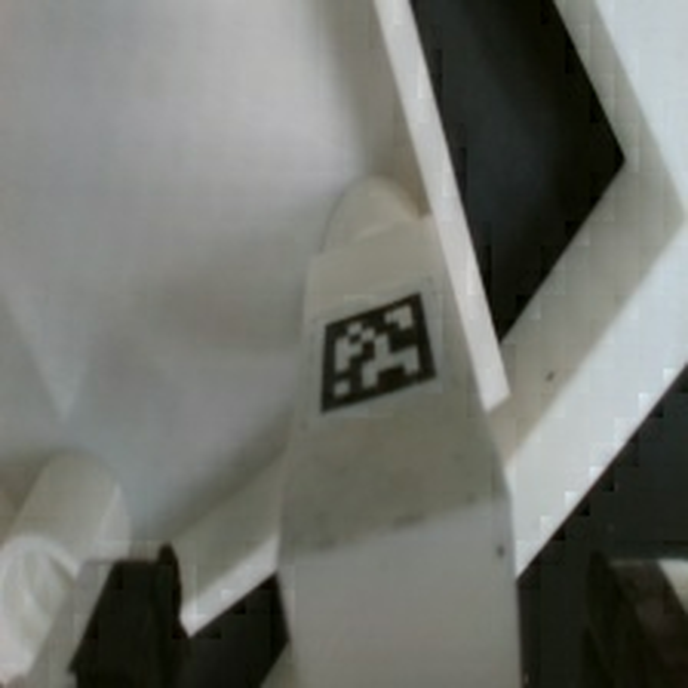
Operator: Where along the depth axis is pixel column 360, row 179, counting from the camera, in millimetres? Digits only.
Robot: 144
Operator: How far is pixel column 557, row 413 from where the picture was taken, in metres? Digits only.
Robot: 0.131
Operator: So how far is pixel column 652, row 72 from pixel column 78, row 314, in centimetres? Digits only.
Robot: 16.3
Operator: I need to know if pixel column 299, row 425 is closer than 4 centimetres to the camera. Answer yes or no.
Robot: No.
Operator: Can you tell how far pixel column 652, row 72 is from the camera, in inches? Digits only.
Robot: 4.3
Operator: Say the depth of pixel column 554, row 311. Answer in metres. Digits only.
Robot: 0.143
